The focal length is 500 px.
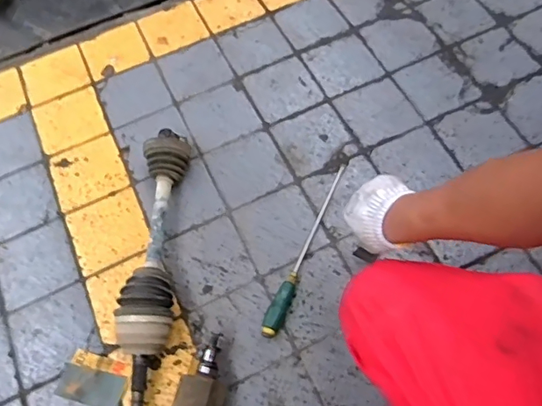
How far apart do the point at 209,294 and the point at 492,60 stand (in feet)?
2.639

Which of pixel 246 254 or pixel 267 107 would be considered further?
pixel 267 107

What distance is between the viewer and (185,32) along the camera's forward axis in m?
1.228

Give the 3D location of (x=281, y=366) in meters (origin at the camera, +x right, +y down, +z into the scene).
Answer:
(0.019, 0.283, 0.854)

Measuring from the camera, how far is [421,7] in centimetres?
120.8

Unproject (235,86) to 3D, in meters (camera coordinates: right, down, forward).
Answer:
(-0.081, -0.265, 1.134)

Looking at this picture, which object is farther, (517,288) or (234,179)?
(234,179)

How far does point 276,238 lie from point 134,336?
31.2 cm

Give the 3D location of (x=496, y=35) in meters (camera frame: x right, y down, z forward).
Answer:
(0.519, -0.385, 1.135)

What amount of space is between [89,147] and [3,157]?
0.186 meters

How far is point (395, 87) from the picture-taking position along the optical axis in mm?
1102

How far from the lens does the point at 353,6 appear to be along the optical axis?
1221mm

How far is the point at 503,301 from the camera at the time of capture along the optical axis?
0.549 meters

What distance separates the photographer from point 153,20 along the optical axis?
124.8 centimetres

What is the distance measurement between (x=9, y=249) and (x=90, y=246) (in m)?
0.163

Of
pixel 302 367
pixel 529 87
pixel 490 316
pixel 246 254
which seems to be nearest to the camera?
pixel 490 316

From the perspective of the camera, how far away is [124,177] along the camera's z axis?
1.054m

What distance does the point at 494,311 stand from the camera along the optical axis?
1.776 feet

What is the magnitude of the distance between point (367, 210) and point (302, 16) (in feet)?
2.404

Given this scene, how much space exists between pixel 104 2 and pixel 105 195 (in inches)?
23.71

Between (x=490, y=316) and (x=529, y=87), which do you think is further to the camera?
(x=529, y=87)

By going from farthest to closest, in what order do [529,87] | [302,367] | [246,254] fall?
[529,87] > [246,254] > [302,367]

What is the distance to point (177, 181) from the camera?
1003 millimetres
